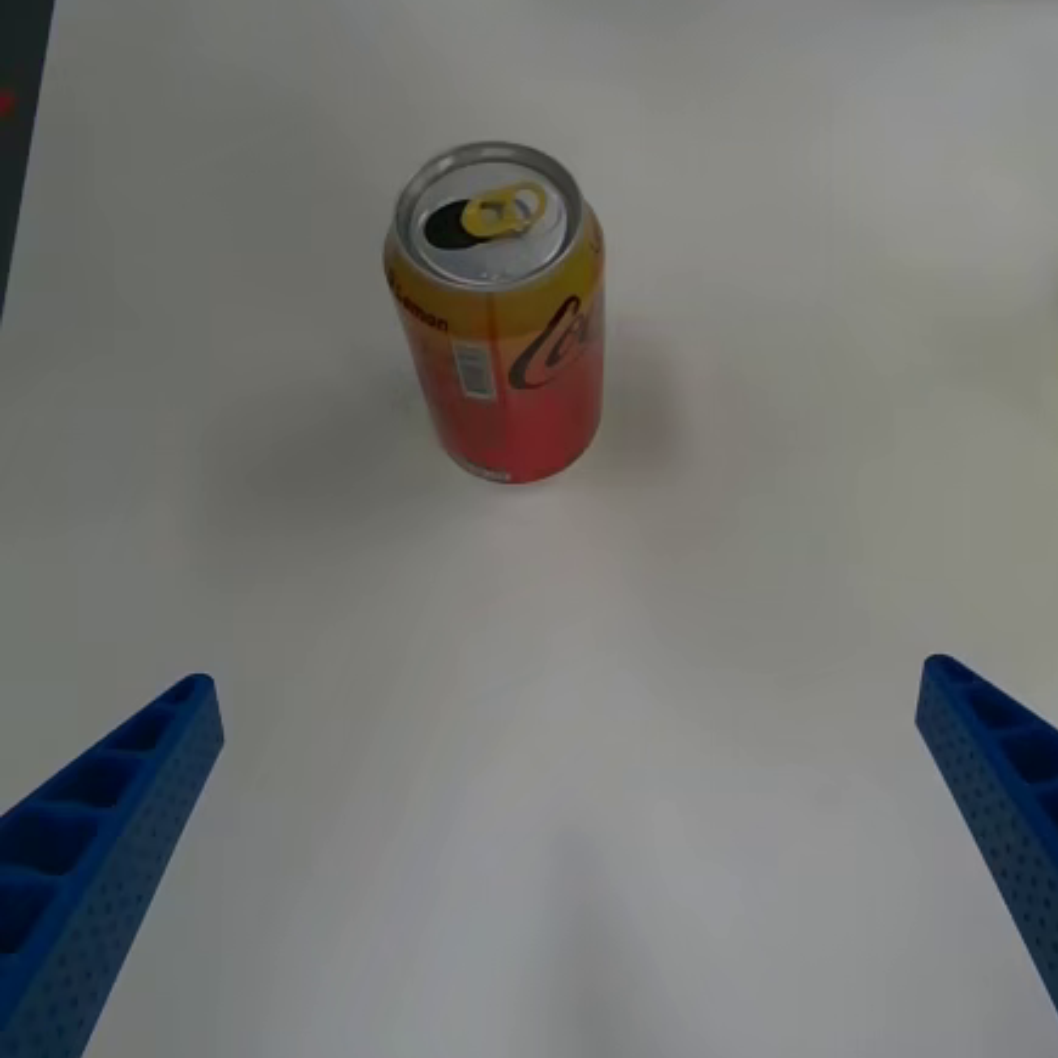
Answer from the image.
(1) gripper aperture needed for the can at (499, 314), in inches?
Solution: Around 2.5 in across.
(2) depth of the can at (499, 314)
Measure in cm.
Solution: 26.9 cm from the camera.
